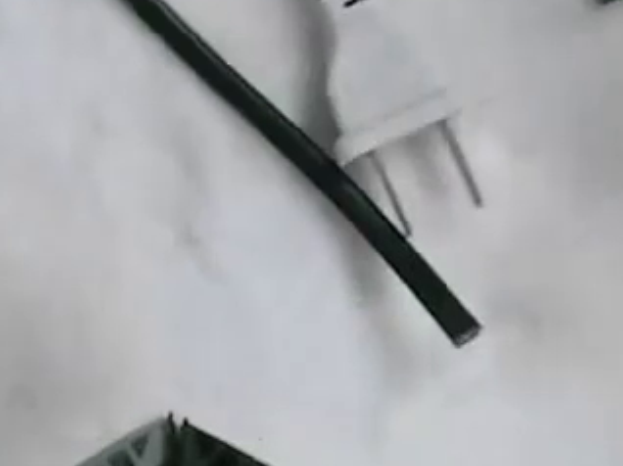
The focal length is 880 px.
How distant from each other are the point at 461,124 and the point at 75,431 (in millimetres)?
90

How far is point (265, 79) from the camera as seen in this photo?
15.5 centimetres

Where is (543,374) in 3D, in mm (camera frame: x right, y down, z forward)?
(40, 25, 158)

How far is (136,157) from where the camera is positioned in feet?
0.517

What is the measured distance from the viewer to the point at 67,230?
6.27 inches

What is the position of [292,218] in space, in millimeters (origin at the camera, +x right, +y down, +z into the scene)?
(-3, -3, 157)

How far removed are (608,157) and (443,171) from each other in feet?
0.088

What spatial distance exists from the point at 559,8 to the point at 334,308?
0.062 m

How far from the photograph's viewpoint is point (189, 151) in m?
0.157

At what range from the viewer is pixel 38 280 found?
0.160 meters

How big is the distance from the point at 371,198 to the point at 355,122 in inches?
0.53

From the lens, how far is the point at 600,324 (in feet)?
0.516

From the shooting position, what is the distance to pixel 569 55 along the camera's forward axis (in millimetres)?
153

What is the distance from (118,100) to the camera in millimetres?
157
